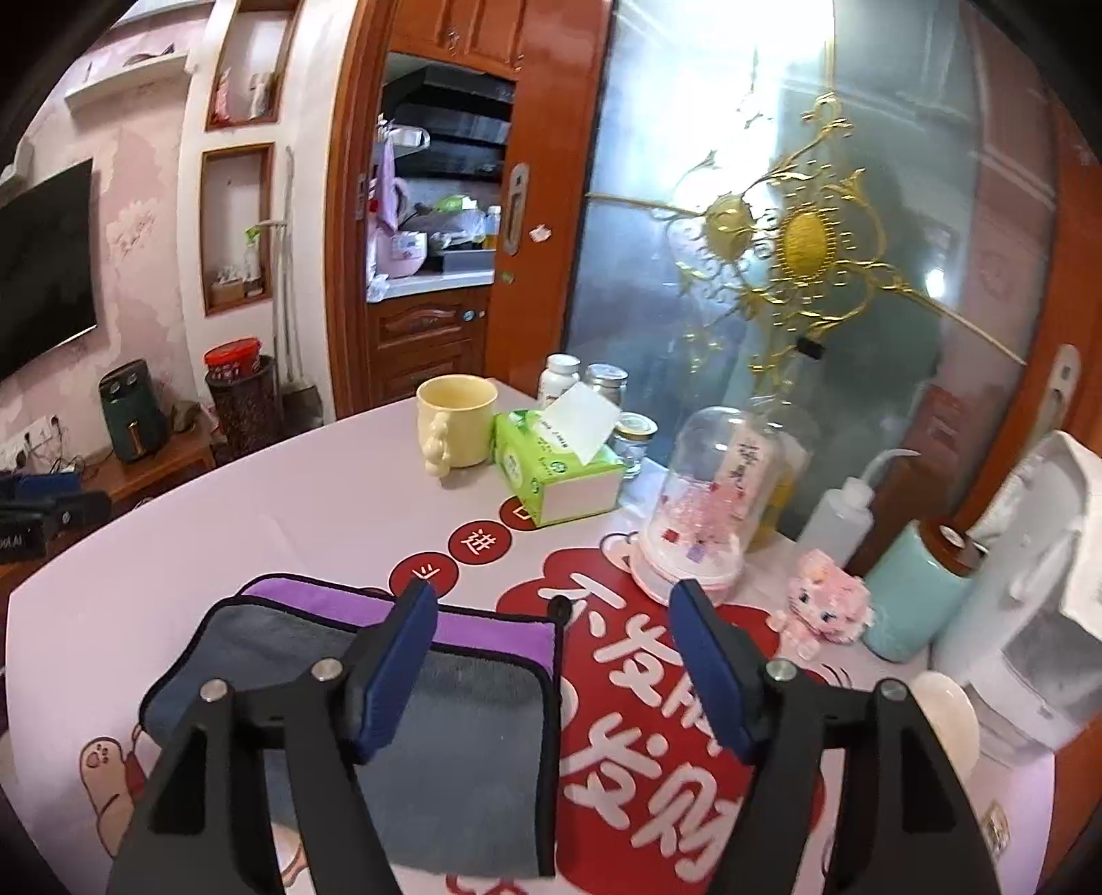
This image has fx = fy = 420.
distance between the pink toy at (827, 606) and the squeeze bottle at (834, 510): 10 centimetres
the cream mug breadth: 9 centimetres
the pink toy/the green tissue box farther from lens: the green tissue box
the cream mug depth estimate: 44 centimetres
